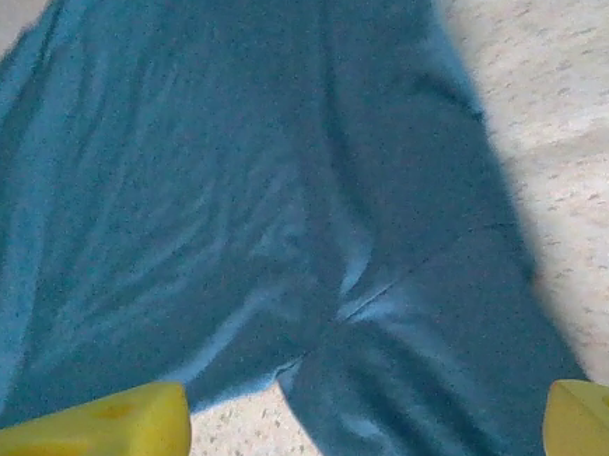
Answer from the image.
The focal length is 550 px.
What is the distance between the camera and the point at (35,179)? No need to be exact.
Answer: 53 cm.
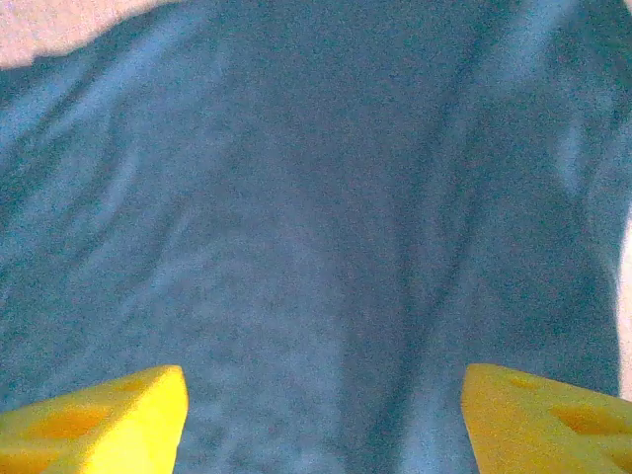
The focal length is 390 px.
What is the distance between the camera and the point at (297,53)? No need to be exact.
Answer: 26 cm.
